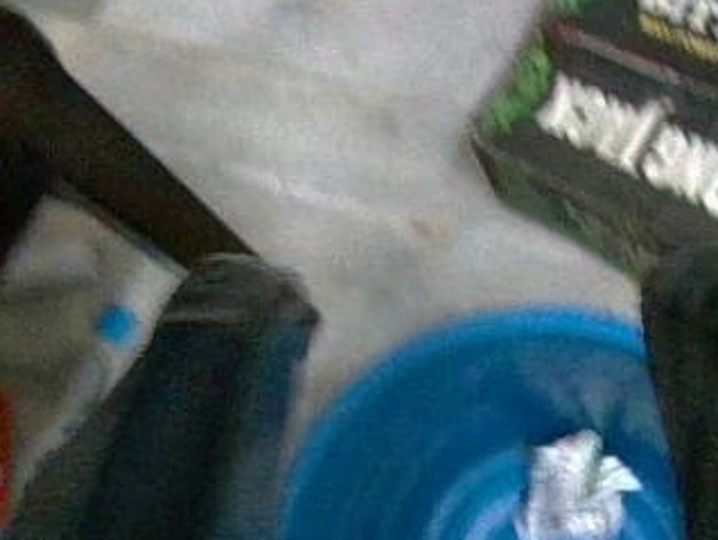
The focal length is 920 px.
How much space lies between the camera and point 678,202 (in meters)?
0.563

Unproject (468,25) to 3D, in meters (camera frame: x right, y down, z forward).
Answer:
(0.095, -0.212, 0.788)

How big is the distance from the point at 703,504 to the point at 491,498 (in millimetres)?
605

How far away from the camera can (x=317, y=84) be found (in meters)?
0.807

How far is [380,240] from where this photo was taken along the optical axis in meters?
0.753

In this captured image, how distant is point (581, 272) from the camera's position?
2.318 ft

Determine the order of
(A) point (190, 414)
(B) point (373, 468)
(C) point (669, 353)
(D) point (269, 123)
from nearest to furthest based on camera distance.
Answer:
(A) point (190, 414)
(C) point (669, 353)
(B) point (373, 468)
(D) point (269, 123)

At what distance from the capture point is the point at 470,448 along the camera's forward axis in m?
0.638

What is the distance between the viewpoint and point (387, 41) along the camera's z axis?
802 millimetres

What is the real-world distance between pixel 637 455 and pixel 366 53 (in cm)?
40.8

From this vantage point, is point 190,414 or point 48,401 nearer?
point 190,414

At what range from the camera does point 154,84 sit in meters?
0.847

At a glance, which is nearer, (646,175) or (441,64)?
(646,175)

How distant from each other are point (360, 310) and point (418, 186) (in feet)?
0.373

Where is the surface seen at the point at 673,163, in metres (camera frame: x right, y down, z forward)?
(0.198, -0.066, 0.568)

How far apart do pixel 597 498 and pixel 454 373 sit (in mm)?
191

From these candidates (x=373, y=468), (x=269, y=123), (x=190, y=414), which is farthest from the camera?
(x=269, y=123)

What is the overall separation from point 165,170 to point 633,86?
11.95 inches

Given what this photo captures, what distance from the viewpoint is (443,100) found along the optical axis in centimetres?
77.4

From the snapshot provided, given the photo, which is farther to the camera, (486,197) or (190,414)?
(486,197)

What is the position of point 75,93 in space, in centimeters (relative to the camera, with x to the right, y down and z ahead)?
(-11.8, -7.3, 38.5)

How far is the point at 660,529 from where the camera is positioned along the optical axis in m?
0.631

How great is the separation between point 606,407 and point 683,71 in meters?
0.221
